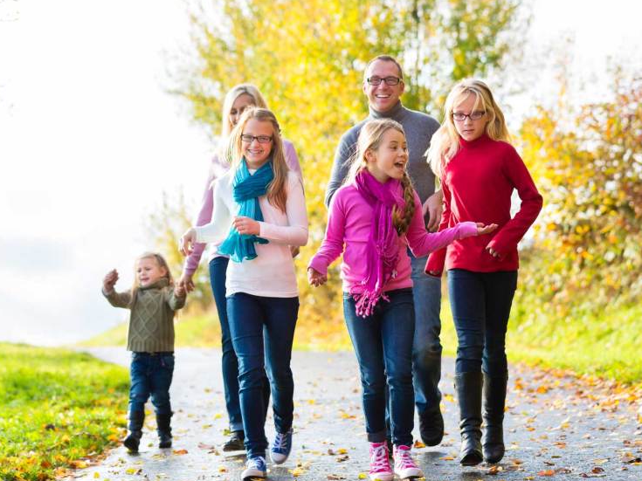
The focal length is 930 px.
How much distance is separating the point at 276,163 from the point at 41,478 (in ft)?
9.95

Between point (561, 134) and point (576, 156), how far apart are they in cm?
60

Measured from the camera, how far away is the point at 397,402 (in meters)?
5.83

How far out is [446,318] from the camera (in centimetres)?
2244

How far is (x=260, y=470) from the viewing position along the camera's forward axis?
6.19 meters

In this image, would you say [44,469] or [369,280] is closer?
[369,280]

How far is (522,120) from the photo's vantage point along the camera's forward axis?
65.2 feet

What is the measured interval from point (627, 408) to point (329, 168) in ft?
42.9

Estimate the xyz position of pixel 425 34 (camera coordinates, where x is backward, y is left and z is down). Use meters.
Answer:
(-22.60, -2.54, -4.99)

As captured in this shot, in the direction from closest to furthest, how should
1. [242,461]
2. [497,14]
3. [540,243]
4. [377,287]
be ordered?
1. [377,287]
2. [242,461]
3. [540,243]
4. [497,14]

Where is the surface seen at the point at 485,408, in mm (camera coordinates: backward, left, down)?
(-6259, -1102, 1126)

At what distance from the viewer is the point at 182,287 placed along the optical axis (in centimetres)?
759

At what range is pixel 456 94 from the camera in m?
6.20

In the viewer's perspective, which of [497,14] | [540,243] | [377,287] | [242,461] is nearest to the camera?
[377,287]

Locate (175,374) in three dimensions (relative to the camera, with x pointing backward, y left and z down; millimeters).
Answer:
(-16169, 2524, 2327)

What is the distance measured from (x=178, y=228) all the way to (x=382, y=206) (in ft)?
87.3

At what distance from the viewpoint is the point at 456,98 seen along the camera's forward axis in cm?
620

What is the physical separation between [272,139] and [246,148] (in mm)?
192

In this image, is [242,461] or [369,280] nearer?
[369,280]

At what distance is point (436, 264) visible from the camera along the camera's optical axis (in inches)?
247

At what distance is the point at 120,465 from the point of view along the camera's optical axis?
740 centimetres

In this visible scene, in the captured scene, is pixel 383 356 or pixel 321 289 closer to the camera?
pixel 383 356

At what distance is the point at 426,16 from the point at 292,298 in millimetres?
17698
